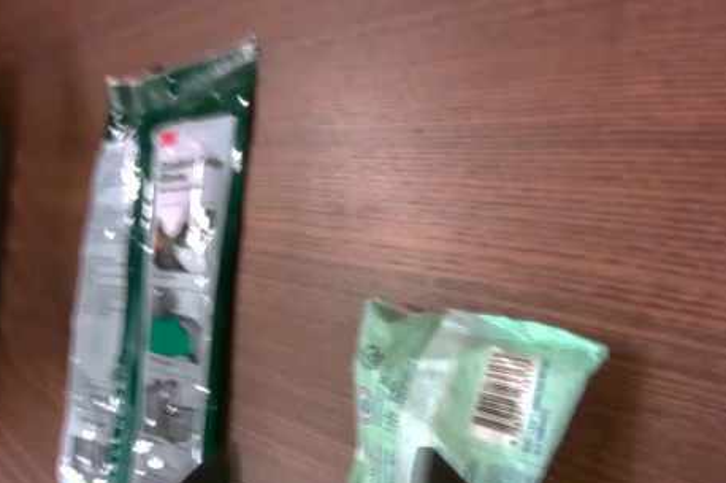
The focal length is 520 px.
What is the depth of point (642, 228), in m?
0.162
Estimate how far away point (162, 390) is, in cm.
28.8
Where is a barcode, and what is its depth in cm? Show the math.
Position in the image: (512, 371)
Endpoints: (494, 441), (516, 355)
Size in pixels = √((516 − 494)² + (441 − 355)²) = 89 px
Actual size ≈ 2.6 cm
Depth = focal length × actual size / size in pixels = 520 × 2.6 / 89 = 15.2 cm
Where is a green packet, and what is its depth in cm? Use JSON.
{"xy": [469, 377], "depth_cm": 15.3}
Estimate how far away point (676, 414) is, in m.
0.154
